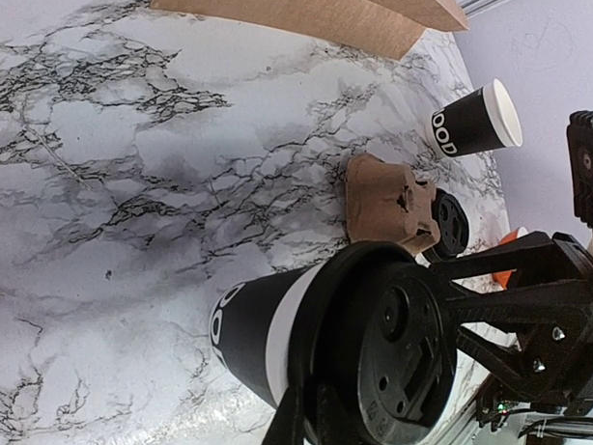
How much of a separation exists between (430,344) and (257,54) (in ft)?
0.809

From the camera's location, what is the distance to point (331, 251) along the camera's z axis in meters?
0.261

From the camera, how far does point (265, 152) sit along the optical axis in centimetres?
23.8

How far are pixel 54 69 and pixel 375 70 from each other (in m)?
0.323

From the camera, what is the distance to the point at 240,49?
239 millimetres

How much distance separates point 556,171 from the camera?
1.681 feet

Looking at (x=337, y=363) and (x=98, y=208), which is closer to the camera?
(x=337, y=363)

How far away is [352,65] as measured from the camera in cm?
32.3

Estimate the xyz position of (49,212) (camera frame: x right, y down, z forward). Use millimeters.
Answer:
(-137, -6, 146)

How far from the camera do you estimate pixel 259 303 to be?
13.6 cm

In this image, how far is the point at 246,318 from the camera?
0.139 m

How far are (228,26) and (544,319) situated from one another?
0.961 feet

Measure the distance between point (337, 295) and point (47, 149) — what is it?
0.580 feet

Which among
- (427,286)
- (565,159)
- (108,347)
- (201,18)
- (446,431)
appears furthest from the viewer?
(565,159)

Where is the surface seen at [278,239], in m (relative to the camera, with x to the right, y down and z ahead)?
(-0.013, 0.012, 0.233)

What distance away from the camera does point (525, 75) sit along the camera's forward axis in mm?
528

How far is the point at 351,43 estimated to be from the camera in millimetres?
320

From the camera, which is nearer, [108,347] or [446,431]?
[108,347]

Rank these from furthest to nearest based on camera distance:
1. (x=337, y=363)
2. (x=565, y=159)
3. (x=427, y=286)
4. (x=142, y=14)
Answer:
(x=565, y=159)
(x=142, y=14)
(x=427, y=286)
(x=337, y=363)

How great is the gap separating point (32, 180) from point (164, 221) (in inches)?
3.38

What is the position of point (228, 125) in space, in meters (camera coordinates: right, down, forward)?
(-0.049, -0.070, 0.224)

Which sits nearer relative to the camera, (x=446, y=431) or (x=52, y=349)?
(x=52, y=349)

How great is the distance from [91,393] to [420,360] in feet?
0.566
